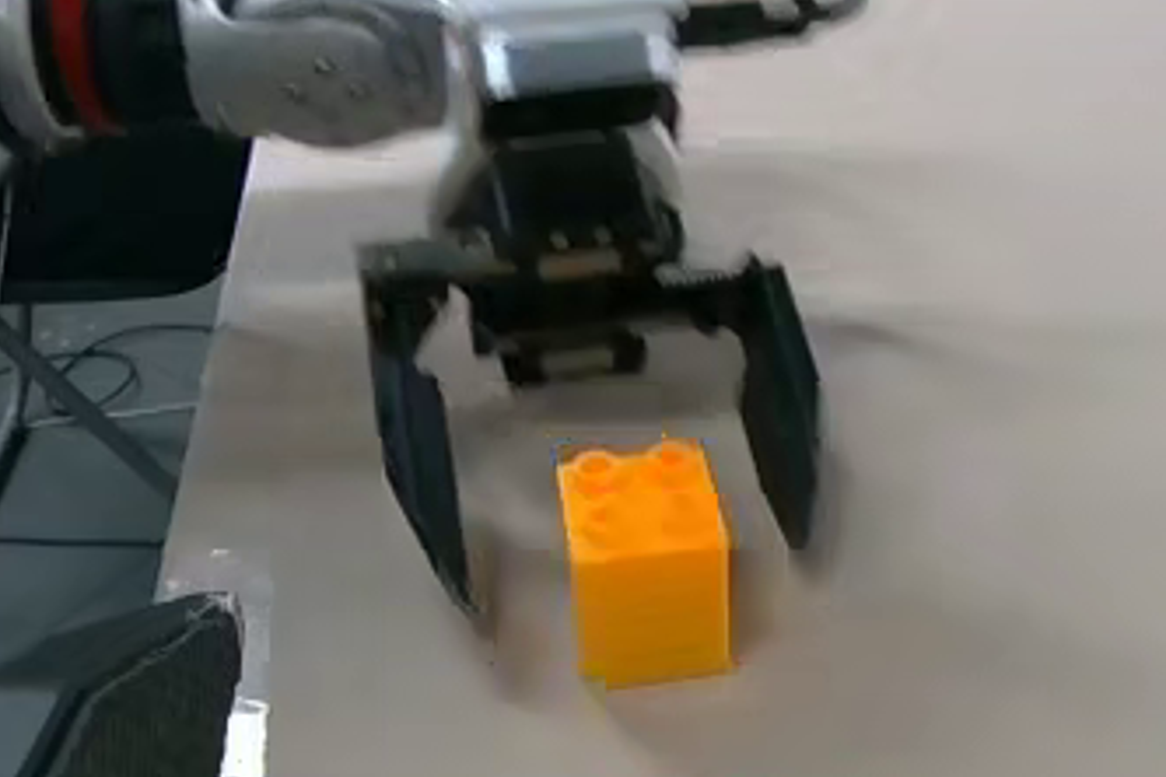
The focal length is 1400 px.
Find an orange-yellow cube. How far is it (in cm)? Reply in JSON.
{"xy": [649, 537], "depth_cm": 26.3}
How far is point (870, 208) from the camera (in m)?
0.436
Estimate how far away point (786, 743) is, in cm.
26.8
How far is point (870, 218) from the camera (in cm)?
43.0
